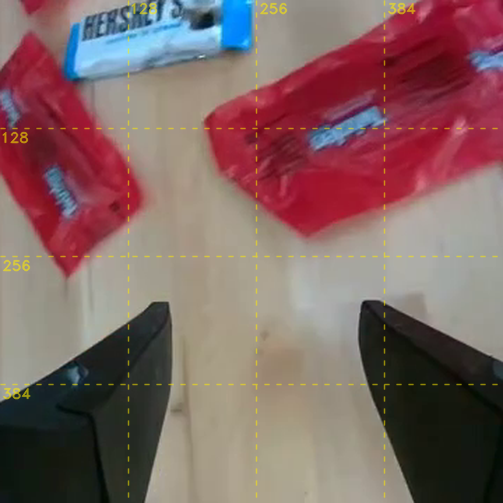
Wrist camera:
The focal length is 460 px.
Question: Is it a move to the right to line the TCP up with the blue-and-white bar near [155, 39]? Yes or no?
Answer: No

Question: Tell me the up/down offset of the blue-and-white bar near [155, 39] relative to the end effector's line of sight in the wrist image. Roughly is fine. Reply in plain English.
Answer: To line the gripper up with the blue-and-white bar near [155, 39] in its own frame, it must move 70 mm up.

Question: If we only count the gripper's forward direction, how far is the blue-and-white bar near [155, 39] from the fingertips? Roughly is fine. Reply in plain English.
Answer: Along the gripper's pointing direction, the blue-and-white bar near [155, 39] lies ahead of the fingertips by 111 mm.

